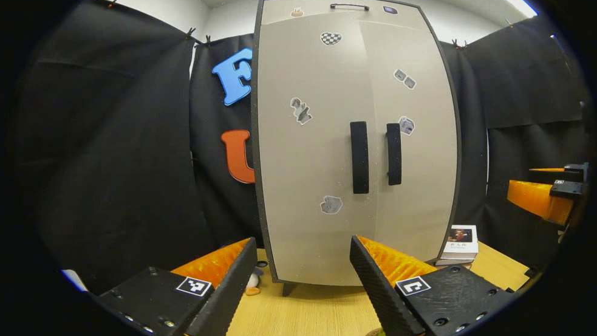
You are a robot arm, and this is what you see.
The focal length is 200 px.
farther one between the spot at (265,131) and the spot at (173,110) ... the spot at (173,110)
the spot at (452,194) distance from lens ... 0.35 m
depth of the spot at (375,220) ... 0.36 m
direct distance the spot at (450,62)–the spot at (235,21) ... 1.53 m
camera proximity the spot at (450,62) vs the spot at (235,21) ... the spot at (450,62)
